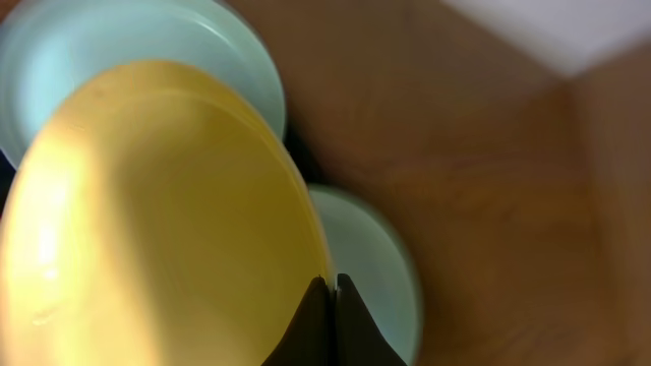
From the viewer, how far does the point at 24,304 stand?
0.427ft

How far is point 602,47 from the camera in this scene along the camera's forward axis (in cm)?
62.1

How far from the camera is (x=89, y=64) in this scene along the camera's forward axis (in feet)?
0.795

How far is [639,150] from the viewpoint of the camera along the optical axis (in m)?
0.571

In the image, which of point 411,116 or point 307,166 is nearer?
point 307,166

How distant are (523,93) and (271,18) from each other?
0.437 m

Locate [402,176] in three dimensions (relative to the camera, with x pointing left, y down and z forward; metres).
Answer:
(-0.090, -0.006, 0.373)

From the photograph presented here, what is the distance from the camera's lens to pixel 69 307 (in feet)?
0.425

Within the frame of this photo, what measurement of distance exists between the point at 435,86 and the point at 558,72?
36.1 centimetres

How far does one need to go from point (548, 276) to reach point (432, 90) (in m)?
0.301

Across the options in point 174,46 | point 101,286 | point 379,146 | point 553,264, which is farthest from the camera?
point 553,264

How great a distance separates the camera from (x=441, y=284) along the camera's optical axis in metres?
0.360

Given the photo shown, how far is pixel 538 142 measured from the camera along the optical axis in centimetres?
52.7

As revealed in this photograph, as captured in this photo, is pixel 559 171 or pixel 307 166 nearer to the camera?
pixel 307 166

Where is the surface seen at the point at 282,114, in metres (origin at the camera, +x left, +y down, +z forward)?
(0.037, -0.062, 0.306)

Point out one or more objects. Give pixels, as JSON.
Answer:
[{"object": "yellow plate", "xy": [154, 224]}]

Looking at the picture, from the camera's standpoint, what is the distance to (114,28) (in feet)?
0.835

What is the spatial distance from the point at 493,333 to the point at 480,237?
111 mm
